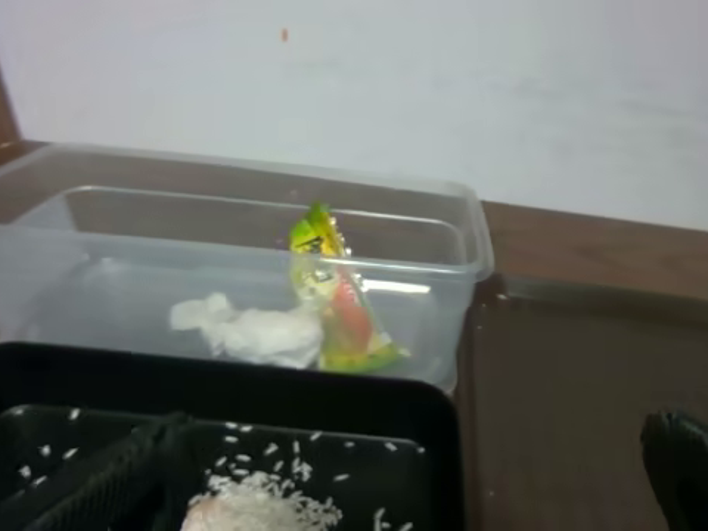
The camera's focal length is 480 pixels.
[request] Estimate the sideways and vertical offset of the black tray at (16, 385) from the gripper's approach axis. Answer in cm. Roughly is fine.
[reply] left by 23 cm, then down by 11 cm
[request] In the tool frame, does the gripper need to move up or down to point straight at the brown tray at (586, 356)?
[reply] down
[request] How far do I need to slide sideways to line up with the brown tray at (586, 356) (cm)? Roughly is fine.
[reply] right by 13 cm
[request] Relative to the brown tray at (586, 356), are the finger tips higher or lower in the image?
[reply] lower
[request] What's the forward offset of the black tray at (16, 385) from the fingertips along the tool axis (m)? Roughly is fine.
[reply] 0.14 m
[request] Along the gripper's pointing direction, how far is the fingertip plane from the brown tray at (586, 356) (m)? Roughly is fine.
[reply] 0.23 m
